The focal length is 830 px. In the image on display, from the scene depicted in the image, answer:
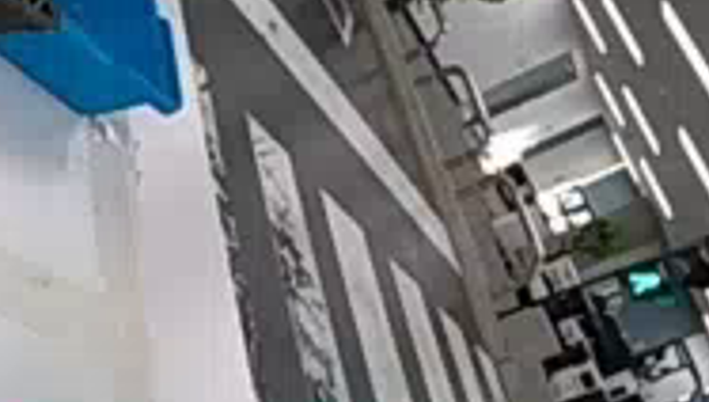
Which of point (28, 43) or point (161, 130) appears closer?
point (28, 43)

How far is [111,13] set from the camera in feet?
2.400

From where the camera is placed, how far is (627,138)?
8.267 meters

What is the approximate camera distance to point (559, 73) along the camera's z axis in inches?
331.29

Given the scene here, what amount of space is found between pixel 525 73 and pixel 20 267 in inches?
327.38

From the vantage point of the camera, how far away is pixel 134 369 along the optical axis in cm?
57.5

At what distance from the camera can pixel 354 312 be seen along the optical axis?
3.832 m

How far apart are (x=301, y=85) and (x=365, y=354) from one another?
70.10 inches

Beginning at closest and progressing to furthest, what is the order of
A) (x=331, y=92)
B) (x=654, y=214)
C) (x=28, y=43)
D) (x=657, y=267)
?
(x=28, y=43), (x=331, y=92), (x=657, y=267), (x=654, y=214)

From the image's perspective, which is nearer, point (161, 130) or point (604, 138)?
point (161, 130)

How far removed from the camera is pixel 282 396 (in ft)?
8.803

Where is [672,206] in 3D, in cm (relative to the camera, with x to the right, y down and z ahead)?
(317.7, 6.4, 821.4)

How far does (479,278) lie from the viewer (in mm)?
7313

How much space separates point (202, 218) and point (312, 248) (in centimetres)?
284.9

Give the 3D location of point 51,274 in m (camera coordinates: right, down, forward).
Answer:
(-0.200, 0.049, 0.540)

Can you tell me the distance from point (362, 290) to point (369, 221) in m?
0.919

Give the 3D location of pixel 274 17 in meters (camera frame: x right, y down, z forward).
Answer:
(-0.469, -1.075, 4.897)

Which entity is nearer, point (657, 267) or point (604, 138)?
point (657, 267)

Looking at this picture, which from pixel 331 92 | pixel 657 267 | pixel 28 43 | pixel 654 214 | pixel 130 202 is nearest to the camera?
pixel 28 43

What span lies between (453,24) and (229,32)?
4.960 metres

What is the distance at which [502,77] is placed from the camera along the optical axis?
8.503 m

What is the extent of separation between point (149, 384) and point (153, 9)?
33.2 cm

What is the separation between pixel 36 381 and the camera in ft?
1.574
